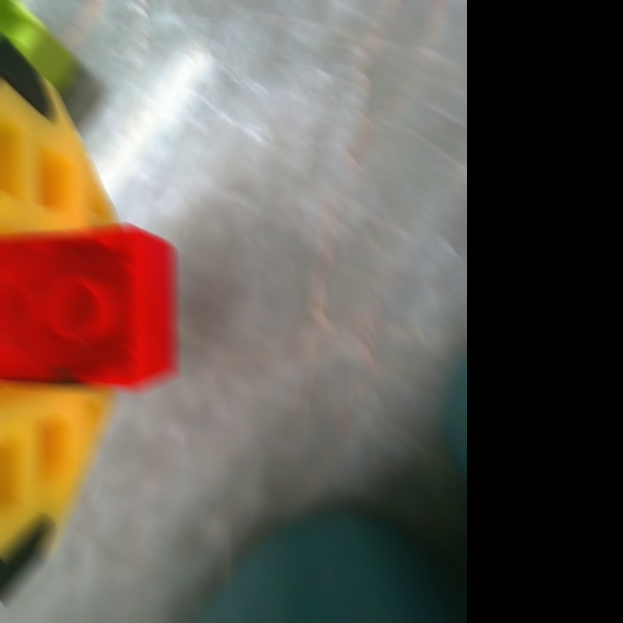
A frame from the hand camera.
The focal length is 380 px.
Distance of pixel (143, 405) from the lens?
14.3 centimetres

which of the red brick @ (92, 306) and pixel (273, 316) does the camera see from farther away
Pixel (273, 316)

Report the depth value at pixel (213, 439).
14.0 centimetres

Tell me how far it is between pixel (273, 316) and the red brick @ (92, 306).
7.2 centimetres

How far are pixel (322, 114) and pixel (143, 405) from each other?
11.8 centimetres

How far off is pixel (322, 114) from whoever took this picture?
12.1 centimetres

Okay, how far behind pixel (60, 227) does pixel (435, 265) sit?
5.5 centimetres

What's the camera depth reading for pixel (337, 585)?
11.0 centimetres

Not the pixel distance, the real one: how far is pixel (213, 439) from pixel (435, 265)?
9.7 centimetres

